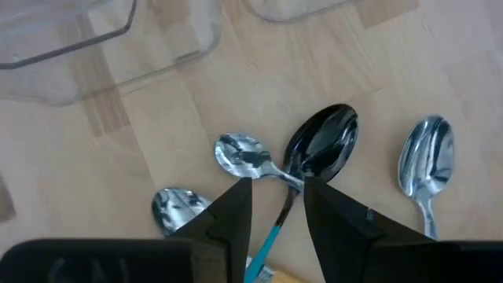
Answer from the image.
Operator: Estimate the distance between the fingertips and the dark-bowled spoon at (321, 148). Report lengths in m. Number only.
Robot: 0.065
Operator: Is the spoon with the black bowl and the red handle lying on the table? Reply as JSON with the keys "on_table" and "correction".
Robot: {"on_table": true, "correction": "The black-bowled spoon's handle is teal, not red."}
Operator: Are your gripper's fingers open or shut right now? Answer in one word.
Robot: Open
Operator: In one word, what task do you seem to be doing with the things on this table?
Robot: Sorting
